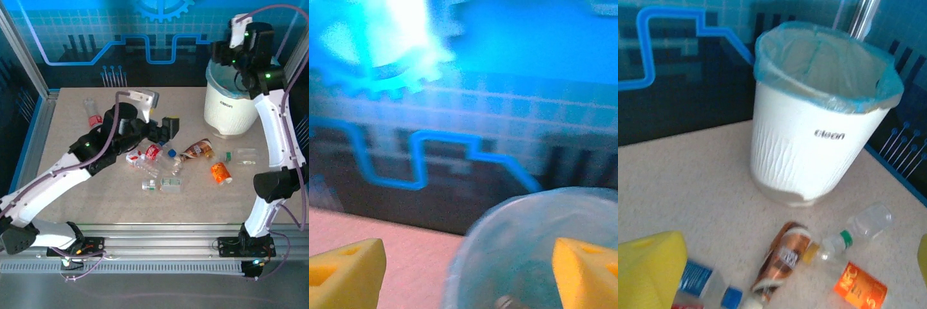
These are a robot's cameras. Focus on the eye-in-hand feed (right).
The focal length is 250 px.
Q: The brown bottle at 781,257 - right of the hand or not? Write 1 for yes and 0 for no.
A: 0
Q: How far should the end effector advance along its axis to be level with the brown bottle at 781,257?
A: Approximately 8.9 in.
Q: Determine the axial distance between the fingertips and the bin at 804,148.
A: Approximately 12.4 in.
